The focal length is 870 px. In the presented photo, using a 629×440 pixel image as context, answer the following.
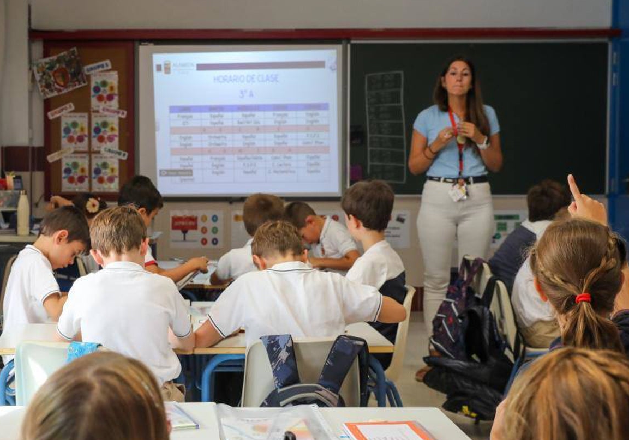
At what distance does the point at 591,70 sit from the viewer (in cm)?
687

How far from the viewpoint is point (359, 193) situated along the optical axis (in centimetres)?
392

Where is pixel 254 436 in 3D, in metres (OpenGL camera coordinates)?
(-0.14, -0.49, -1.95)

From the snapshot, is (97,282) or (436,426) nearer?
(436,426)

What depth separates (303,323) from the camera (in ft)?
9.44

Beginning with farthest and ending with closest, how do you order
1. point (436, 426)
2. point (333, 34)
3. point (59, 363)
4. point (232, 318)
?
point (333, 34) → point (232, 318) → point (59, 363) → point (436, 426)

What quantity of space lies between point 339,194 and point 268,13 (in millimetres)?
1536

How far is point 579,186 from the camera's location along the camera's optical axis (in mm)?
6943

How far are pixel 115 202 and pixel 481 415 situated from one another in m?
3.95

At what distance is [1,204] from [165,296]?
10.5ft

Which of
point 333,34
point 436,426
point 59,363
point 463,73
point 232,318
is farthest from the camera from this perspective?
point 333,34

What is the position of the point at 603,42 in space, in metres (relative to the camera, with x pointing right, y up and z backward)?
(2.29, 1.40, -6.86)

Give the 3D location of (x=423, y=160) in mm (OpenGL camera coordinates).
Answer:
(669, 366, -5340)

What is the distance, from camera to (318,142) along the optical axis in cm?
687

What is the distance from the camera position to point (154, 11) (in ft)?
22.3

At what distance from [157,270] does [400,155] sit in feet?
10.5

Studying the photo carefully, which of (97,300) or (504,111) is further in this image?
(504,111)

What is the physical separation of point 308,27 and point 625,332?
518cm

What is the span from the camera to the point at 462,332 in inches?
153

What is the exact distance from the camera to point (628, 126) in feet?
22.2

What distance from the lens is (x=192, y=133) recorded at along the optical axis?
686 centimetres

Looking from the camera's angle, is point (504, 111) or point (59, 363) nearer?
point (59, 363)

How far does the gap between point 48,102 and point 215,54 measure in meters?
1.36
